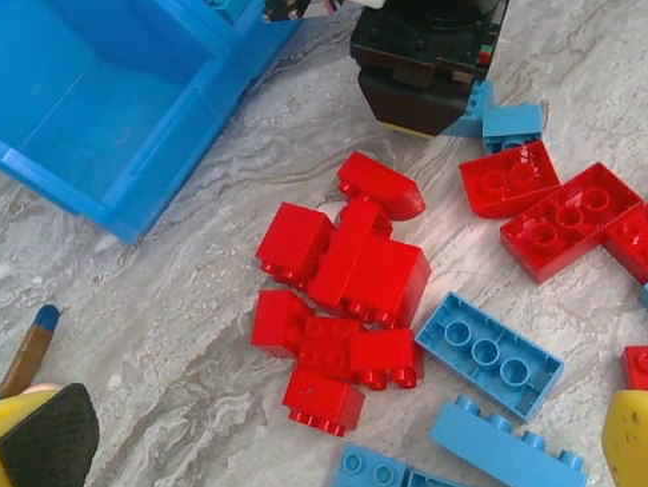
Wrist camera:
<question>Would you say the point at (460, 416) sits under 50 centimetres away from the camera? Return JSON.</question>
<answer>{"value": true}</answer>
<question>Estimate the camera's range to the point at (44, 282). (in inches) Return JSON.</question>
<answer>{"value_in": 16.3}</answer>
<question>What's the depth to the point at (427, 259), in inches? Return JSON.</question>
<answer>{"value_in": 12.1}</answer>
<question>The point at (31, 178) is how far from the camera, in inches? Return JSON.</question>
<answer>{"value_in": 12.4}</answer>
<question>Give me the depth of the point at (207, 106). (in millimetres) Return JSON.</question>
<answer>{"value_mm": 370}</answer>
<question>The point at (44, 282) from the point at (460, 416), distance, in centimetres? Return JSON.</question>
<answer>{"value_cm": 33.5}</answer>
